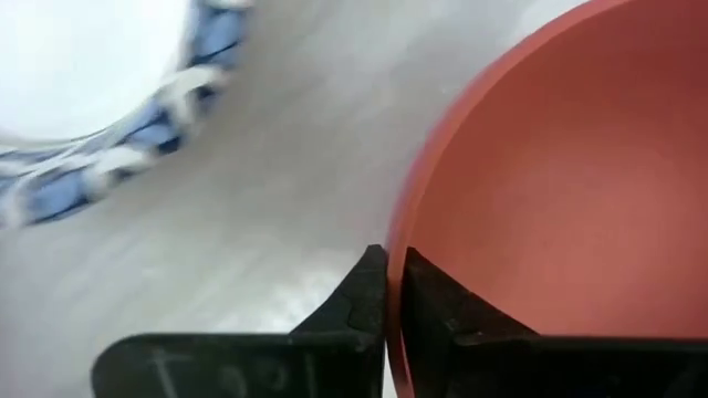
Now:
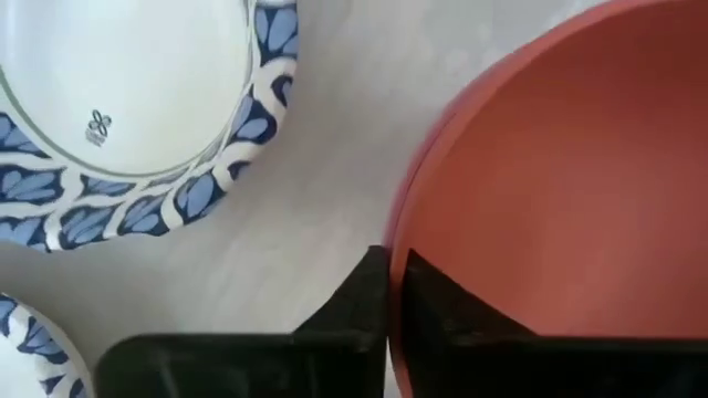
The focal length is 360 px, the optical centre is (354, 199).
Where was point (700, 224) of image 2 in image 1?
[612, 333]
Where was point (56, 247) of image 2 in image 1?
out of view
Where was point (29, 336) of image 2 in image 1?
out of view
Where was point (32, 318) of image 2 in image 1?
out of view
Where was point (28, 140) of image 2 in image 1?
out of view
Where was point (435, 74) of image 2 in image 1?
[408, 102]
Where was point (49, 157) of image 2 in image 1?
out of view
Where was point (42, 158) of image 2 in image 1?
out of view
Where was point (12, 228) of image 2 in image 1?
out of view
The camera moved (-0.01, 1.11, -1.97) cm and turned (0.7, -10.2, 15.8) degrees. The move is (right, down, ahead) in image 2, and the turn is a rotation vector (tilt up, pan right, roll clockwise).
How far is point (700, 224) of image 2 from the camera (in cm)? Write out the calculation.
Match in image 1: (612, 333)
Lens distortion: small
Corrected for the turn = (612, 333) rotated by (-0.7, 10.2, -15.8) degrees = (760, 263)
Disparity in x = 760 − 700 = 60 px
Pixels from centre = 760 − 354 = 406 px
Depth = (focal length × move right − pixels from centre × move ahead) / disparity = (360 × (-0.01) − 406 × (-1.97)) / 60 = (-3.6 − (-799.82)) / 60 = 796.22 / 60 = 13.3 cm
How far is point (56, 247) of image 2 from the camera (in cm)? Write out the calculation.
Match in image 1: out of view, so can't triangulate
Depth by eye ≈ 15.0 cm
